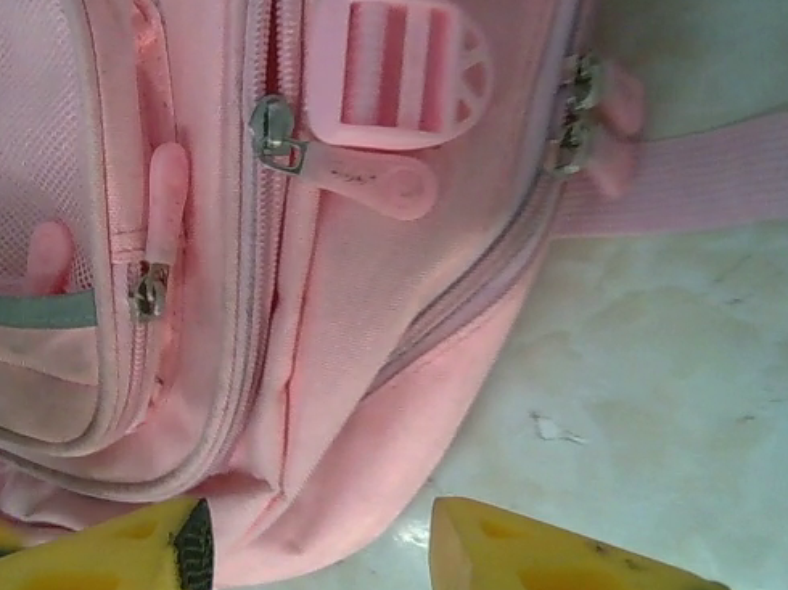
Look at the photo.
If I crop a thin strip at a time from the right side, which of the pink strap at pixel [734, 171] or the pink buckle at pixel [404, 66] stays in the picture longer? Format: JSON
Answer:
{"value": "the pink buckle"}
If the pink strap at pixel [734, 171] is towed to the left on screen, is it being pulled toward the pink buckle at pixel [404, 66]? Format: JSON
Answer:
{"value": "yes"}
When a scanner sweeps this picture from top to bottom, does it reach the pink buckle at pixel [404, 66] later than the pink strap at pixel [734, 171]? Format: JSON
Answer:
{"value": "no"}
